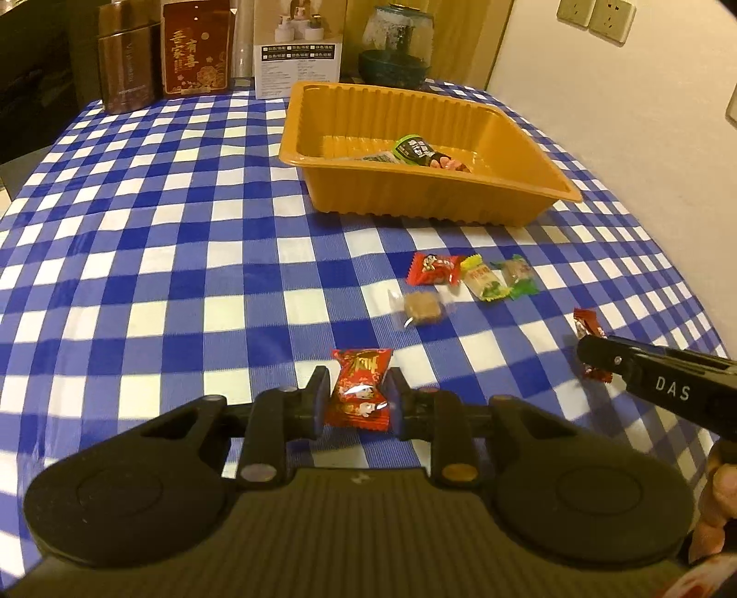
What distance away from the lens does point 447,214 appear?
299mm

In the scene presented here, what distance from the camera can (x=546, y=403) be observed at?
197 millimetres

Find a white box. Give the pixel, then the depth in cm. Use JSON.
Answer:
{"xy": [299, 62], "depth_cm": 42.8}

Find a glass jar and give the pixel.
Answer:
[396,50]

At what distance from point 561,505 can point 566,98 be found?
68.6 cm

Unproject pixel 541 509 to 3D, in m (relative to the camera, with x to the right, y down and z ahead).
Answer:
(0.032, 0.039, 0.045)

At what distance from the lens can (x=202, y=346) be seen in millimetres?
193

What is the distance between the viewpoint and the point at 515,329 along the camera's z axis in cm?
23.6

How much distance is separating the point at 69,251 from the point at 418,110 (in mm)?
408

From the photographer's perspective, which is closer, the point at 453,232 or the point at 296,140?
the point at 296,140

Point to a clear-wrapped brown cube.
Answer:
(422, 309)

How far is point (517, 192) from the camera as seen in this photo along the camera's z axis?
264mm

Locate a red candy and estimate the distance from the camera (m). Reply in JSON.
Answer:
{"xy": [359, 390], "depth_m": 0.146}

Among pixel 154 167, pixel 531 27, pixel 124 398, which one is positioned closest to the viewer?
pixel 124 398

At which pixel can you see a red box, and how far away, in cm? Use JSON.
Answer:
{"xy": [195, 53], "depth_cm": 38.8}

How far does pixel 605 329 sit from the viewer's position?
0.249 m

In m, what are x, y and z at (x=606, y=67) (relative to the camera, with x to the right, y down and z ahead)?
(0.418, -0.378, 0.372)

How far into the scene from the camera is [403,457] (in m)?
0.168

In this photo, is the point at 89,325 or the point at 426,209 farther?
the point at 426,209

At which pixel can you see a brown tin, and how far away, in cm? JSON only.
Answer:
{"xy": [126, 74], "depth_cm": 35.2}

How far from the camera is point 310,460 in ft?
0.526

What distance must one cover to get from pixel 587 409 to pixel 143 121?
23.74 inches

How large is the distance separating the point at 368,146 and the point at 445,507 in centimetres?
39.4
